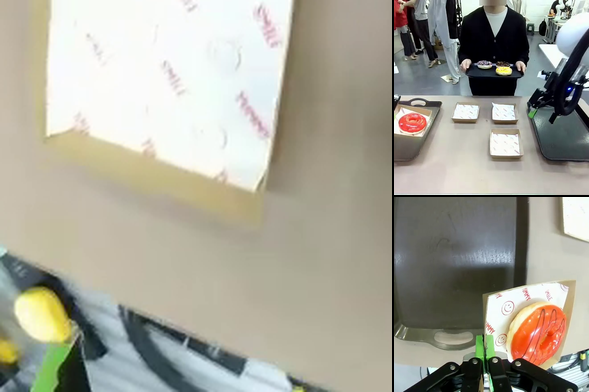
I want to know how far the spot at pixel (351,61) is from the camera.
Answer: 26.7 cm
I want to know how far the spot at pixel (82,304) is from the camera.
Answer: 67.2 cm
I want to know how far the spot at pixel (189,257) is from the camera.
Answer: 36.7 cm
I want to know how far the spot at pixel (314,68) is from the camera.
Answer: 27.7 cm
I want to know how far the spot at pixel (318,225) is from the camera.
Answer: 31.4 cm
I want to know how far the spot at pixel (289,77) is from the camera.
Answer: 28.5 cm
Quick one: depth of the spot at pixel (16,321)?
Answer: 73.1 cm
